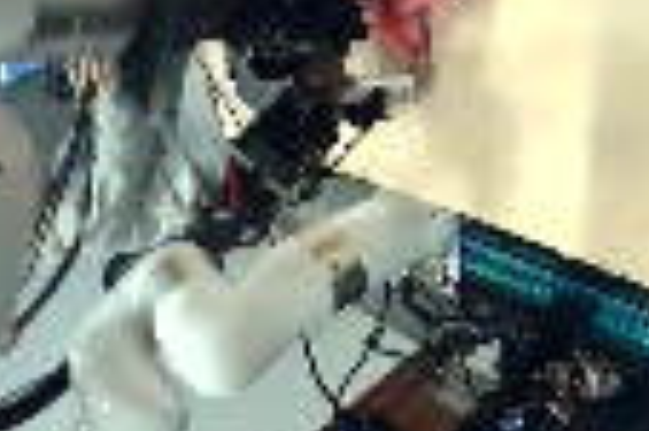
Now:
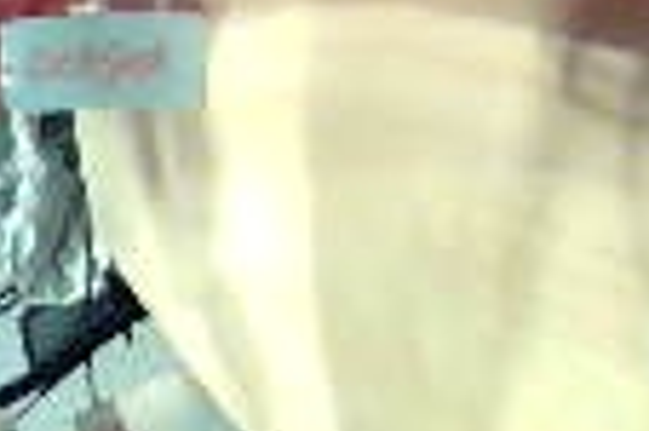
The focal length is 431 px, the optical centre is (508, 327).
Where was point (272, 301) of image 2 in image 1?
[560, 59]
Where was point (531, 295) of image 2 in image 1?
out of view
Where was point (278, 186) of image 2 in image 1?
out of view
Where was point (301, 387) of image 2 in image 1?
[570, 116]
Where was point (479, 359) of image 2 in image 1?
out of view
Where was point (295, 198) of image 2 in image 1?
out of view
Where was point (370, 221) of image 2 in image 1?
out of view
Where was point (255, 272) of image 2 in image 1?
[545, 45]
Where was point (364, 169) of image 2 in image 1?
out of view
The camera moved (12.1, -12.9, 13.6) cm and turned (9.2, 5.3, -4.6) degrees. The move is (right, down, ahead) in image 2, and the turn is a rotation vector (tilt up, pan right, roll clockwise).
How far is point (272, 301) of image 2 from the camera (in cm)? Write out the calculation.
Match in image 1: (560, 59)
Lens distortion: too large to triangulate
Estimated depth ≈ 16.6 cm
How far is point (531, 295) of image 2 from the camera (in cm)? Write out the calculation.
Match in image 1: out of view, so can't triangulate
Estimated depth ≈ 9.2 cm
